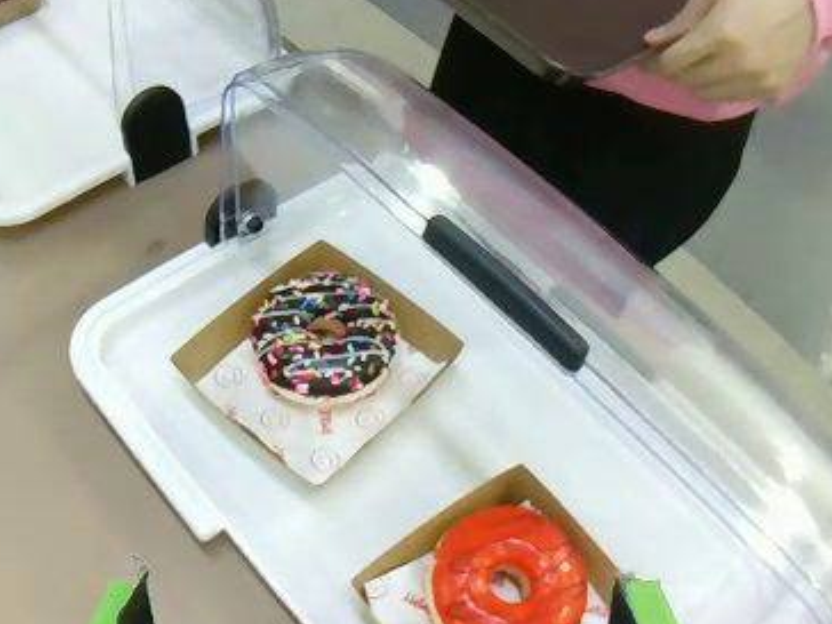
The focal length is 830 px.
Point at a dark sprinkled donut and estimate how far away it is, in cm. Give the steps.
Position in the image: (325, 334)
Edges: (252, 338), (396, 338)
Size in the image = 396 - 252 = 144 px
True size ≈ 9.1 cm
Distance = focal length * true size / size in the image = 830 * 9.1 / 144 = 52.5 cm
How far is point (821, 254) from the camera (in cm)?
195.8
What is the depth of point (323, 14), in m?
2.142
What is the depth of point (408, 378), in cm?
52.3
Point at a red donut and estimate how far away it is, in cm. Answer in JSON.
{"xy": [508, 545], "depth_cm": 45.2}
